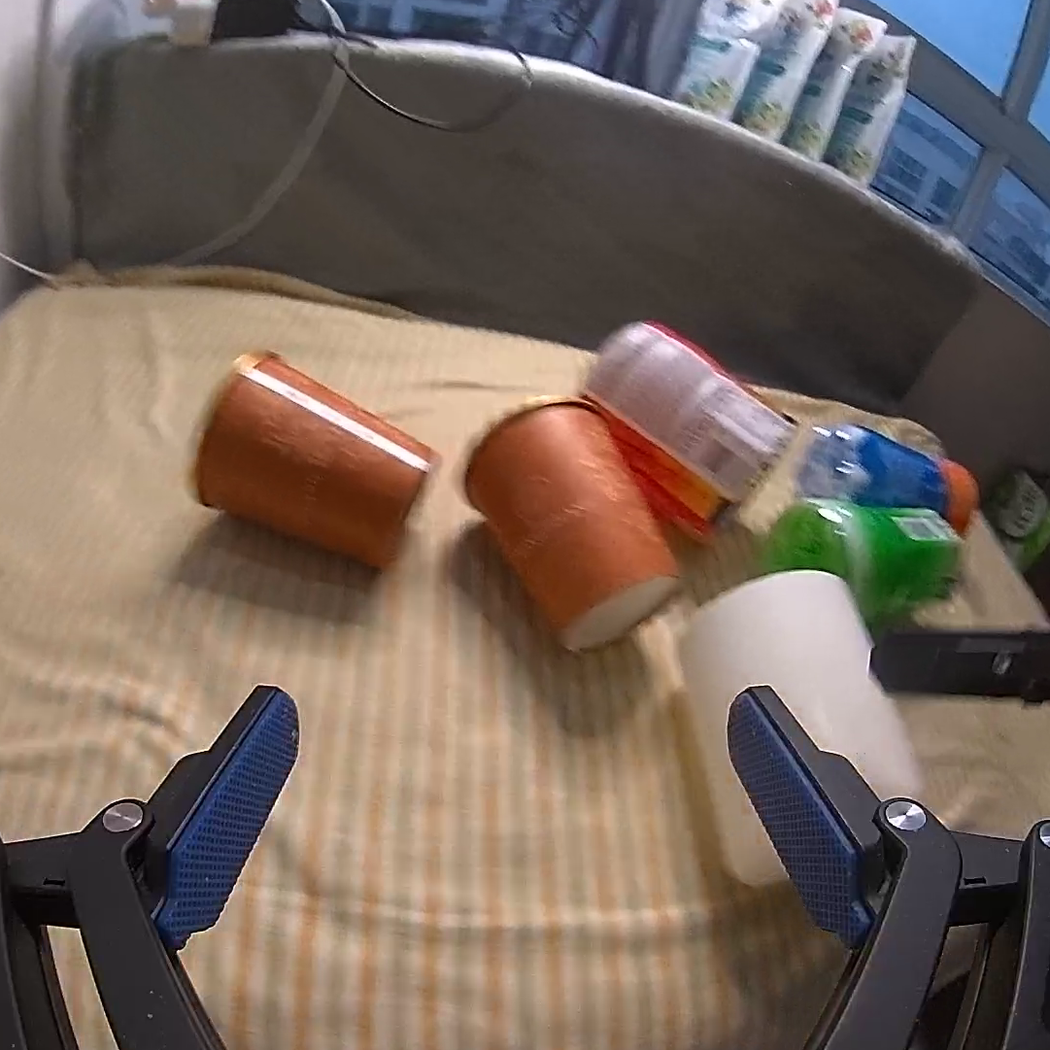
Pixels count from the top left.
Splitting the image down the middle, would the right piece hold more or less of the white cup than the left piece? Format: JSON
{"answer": "more"}
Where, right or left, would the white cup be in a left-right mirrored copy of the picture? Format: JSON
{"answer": "left"}
